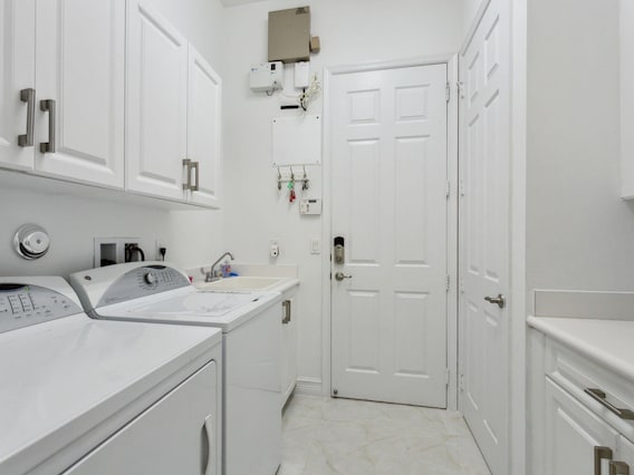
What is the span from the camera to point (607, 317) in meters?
1.25

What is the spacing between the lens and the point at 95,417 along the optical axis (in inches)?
21.4

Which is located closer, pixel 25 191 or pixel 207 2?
pixel 25 191

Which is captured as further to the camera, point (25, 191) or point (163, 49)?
point (163, 49)

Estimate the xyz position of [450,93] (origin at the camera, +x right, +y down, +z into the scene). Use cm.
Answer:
(94, -102, 236)

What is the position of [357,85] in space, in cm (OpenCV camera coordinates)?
(30, -115, 249)

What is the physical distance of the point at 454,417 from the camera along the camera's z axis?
2.24 m

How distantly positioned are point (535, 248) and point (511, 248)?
0.47 ft

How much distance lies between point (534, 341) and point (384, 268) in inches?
47.7

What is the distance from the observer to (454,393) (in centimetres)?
232

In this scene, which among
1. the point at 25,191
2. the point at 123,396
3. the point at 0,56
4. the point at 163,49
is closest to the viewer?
the point at 123,396

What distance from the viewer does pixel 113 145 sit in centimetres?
109

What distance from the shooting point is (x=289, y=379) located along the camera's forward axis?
2270mm

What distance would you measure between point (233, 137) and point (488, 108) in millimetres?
1829

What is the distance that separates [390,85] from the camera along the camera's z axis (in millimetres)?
2451

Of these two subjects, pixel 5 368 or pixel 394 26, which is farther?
pixel 394 26

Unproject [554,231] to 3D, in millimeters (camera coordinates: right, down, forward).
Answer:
(907, -24, 1297)

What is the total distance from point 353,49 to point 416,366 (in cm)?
240

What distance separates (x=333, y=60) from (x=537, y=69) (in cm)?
158

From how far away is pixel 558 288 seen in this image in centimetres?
130

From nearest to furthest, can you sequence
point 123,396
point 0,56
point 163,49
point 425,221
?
1. point 123,396
2. point 0,56
3. point 163,49
4. point 425,221

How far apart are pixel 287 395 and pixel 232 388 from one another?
126cm

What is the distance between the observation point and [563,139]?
4.24ft
